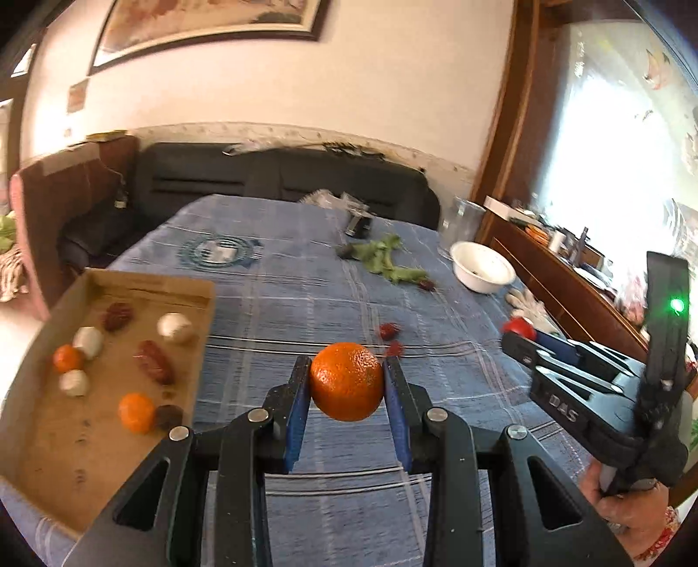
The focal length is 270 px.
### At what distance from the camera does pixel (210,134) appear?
It's 1.3m away.

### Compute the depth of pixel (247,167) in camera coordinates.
It's 1.2m away.

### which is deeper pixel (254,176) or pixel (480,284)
Pixel (254,176) sits farther back.

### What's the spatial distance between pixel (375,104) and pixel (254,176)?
Around 0.8m, point to point.

